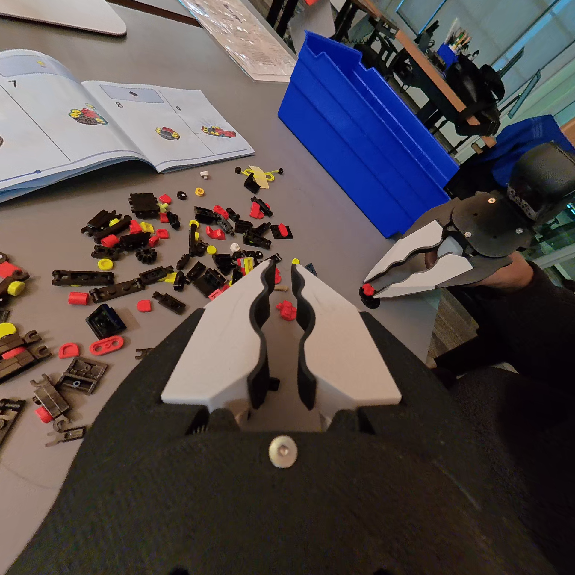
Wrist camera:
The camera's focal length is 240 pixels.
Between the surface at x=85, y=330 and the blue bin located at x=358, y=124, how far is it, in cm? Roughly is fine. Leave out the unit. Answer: 37
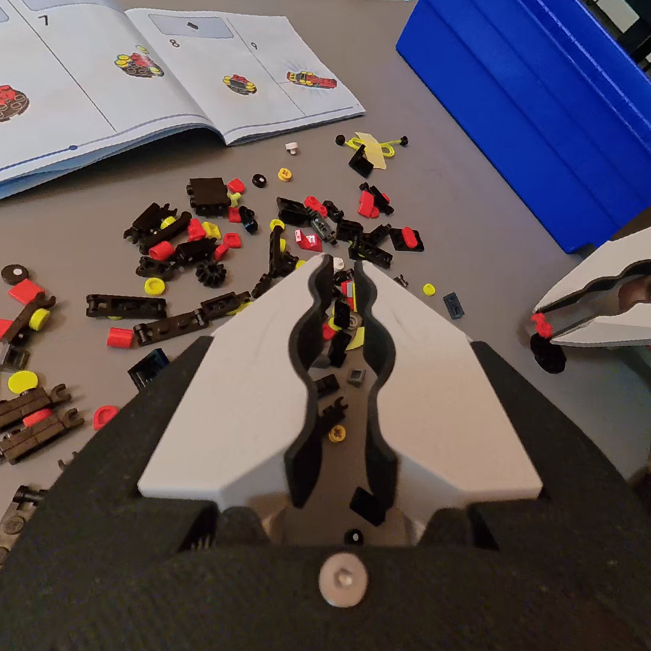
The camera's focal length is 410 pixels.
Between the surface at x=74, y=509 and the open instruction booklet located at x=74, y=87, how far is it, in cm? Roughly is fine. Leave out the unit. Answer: 20
